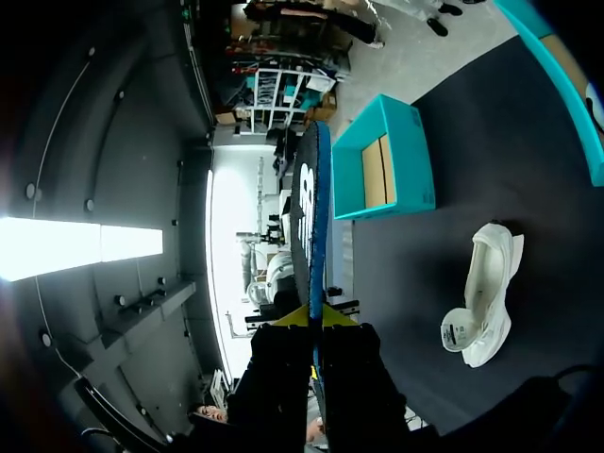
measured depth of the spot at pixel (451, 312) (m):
0.24
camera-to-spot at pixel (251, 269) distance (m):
1.59
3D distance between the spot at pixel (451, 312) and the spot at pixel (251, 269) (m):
1.56
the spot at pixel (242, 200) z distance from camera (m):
4.48
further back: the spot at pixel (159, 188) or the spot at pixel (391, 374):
spot at pixel (159, 188)
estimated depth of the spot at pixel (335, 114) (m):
3.00
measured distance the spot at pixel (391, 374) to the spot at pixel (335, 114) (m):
3.54
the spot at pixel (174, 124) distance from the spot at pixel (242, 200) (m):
2.57
